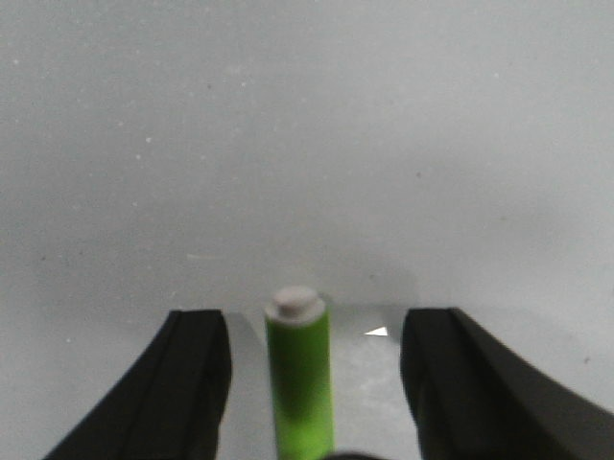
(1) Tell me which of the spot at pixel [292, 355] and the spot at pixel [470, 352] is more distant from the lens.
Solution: It's the spot at pixel [292, 355].
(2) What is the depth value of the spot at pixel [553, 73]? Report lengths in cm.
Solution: Somewhere near 11.4 cm.
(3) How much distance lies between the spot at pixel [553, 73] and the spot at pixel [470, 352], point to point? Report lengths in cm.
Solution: About 6.9 cm apart.
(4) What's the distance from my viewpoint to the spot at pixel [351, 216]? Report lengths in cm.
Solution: Its depth is about 12.2 cm.
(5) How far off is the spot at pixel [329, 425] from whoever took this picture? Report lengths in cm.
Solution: Roughly 12.9 cm.
